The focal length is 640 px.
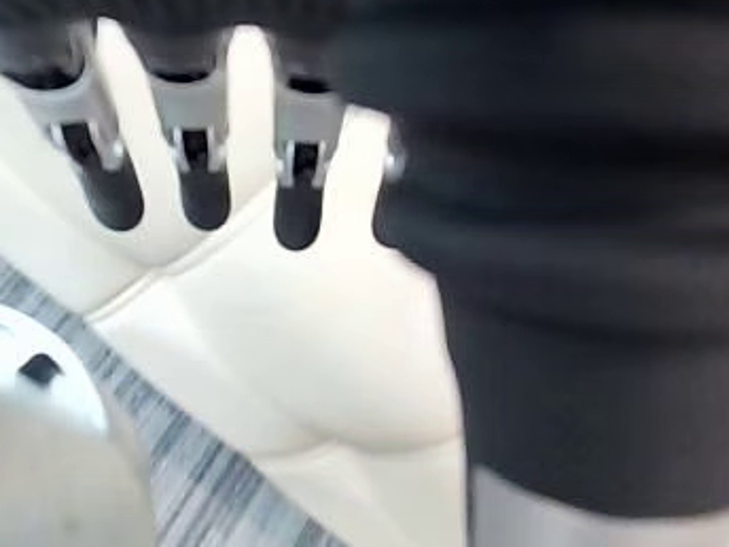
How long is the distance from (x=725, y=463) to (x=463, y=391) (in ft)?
0.082

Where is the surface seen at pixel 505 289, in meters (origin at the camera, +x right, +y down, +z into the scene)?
(0.012, 0.002, 0.058)

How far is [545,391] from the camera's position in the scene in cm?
6.2

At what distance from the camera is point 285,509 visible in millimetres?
674

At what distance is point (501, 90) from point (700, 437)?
0.036 m

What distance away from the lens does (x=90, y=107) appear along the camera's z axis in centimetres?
13.0

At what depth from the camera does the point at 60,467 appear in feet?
0.341

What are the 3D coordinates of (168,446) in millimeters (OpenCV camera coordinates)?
(-200, 174, 616)

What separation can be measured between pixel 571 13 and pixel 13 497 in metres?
0.093

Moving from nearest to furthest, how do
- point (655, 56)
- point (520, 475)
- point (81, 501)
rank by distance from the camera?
point (655, 56), point (520, 475), point (81, 501)

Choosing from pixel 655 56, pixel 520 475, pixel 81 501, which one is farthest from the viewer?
pixel 81 501

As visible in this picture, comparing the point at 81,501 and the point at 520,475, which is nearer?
the point at 520,475

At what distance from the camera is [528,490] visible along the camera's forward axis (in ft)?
0.225

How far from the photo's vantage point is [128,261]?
435 millimetres

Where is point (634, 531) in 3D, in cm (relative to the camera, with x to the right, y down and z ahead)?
(2.8, 2.6, 6.6)

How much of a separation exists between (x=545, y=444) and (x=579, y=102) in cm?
3.3

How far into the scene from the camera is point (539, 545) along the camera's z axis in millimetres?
70

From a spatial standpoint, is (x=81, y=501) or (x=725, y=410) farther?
(x=81, y=501)

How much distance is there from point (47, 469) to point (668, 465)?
0.299ft

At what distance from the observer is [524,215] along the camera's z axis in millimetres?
56

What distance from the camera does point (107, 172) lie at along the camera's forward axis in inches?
6.26
